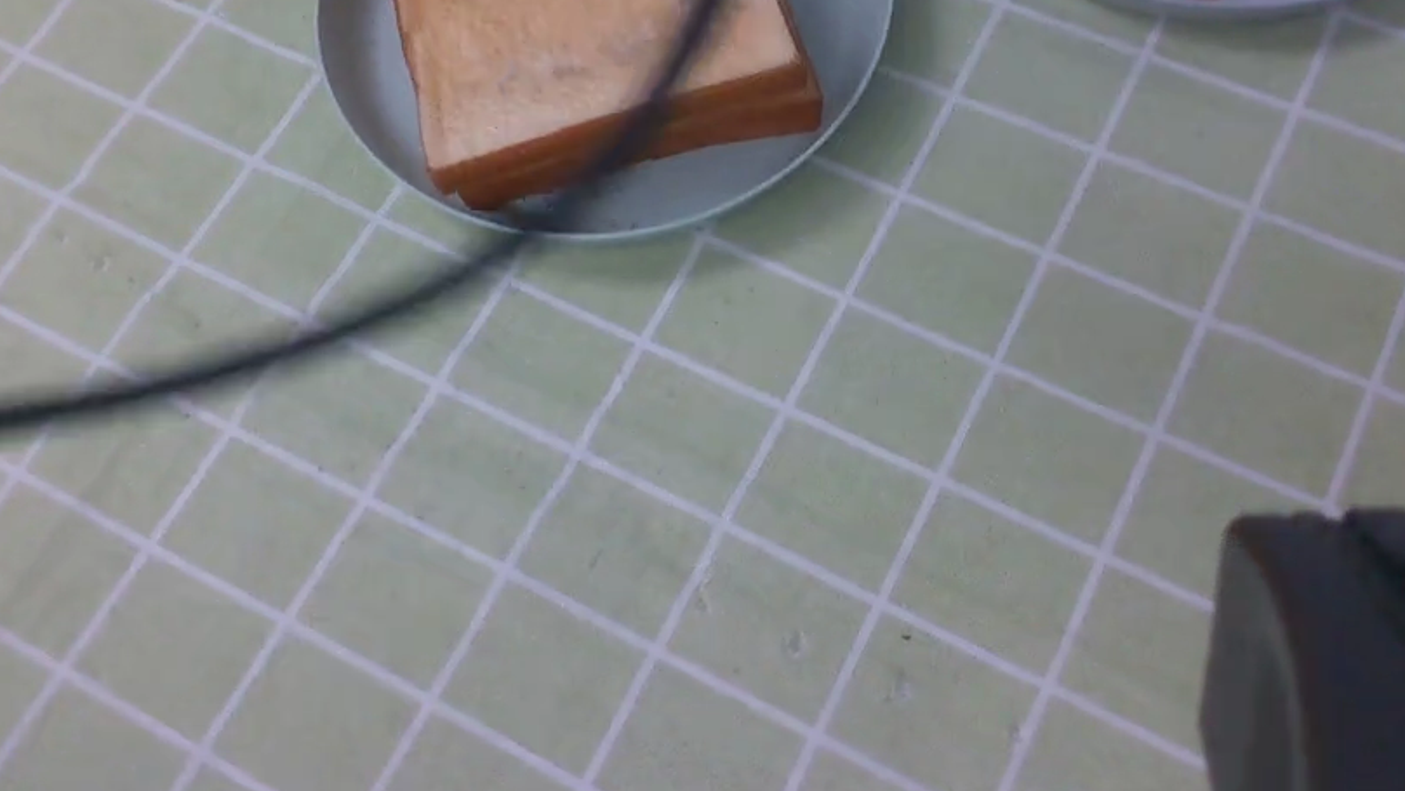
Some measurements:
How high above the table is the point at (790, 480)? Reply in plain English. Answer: It's 0.0 in up.
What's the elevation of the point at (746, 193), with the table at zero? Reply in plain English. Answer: It's 0.9 in up.
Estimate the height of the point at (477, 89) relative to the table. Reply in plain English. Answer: It's 1.7 in up.
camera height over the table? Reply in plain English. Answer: The camera is at 16.9 in.
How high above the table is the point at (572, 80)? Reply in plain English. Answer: It's 1.7 in up.
